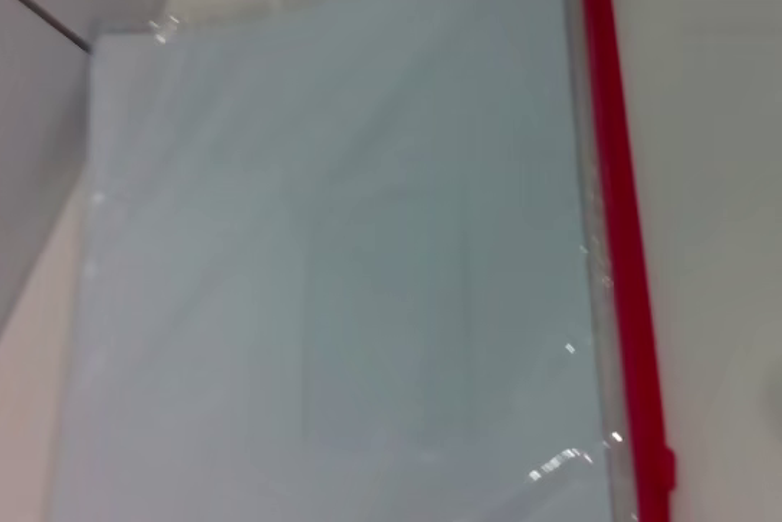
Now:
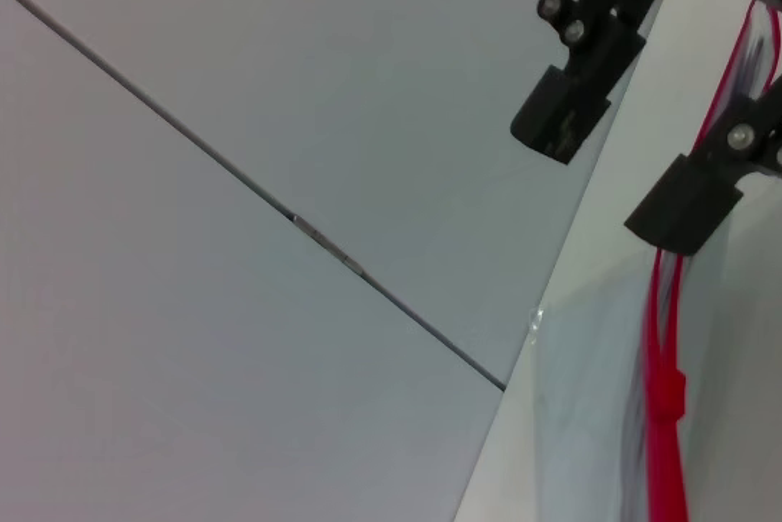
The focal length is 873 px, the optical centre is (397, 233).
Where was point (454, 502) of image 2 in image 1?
[62, 198]
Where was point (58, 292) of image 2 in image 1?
out of view
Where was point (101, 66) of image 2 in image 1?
out of view
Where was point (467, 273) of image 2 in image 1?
out of view
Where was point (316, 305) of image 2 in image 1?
out of view
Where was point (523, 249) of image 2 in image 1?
out of view
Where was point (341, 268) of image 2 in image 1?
out of view
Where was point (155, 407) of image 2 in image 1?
out of view
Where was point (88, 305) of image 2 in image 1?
out of view
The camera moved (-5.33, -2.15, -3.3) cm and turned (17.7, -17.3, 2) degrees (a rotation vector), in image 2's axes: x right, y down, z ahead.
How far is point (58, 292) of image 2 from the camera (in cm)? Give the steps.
In image 1: out of view, so can't triangulate
Depth ≈ 31.9 cm
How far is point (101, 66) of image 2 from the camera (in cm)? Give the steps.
In image 1: out of view, so can't triangulate
Depth ≈ 32.7 cm
